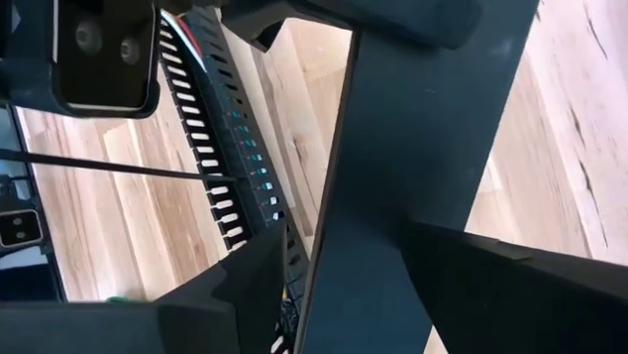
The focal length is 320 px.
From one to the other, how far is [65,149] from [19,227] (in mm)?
113

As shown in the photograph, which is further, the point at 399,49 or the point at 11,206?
the point at 11,206

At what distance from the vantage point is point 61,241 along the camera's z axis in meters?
0.43

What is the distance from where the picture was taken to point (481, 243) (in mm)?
77

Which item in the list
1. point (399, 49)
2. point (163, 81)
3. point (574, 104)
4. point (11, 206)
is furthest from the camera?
point (11, 206)

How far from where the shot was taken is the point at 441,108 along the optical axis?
0.09m

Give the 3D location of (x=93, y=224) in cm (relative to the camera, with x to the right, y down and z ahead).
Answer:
(-28.1, 6.1, 40.5)

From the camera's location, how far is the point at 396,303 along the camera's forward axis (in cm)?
10.9

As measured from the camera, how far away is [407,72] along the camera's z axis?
90 millimetres

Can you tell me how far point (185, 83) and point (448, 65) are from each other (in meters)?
0.29

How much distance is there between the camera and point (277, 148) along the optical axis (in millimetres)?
314

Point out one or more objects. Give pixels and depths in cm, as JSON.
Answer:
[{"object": "bar", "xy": [412, 147], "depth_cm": 9.6}]

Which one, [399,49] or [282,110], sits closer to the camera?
[399,49]

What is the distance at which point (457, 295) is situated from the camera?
0.07m

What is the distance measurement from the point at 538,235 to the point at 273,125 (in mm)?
244

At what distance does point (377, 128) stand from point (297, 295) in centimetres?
24.8

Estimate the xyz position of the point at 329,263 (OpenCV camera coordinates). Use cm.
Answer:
(0.5, 2.8, 10.2)

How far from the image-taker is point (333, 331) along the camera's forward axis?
10.9cm
